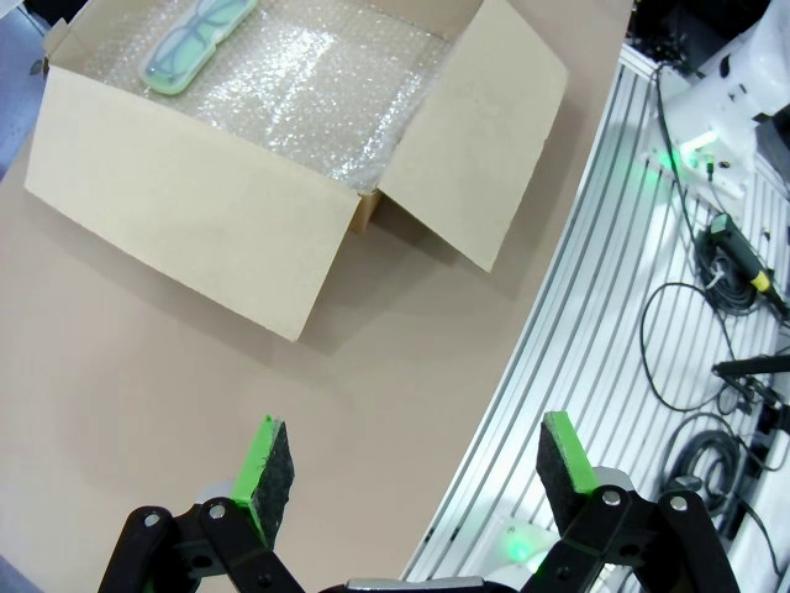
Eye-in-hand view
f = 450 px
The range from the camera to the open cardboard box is 32.2 cm.
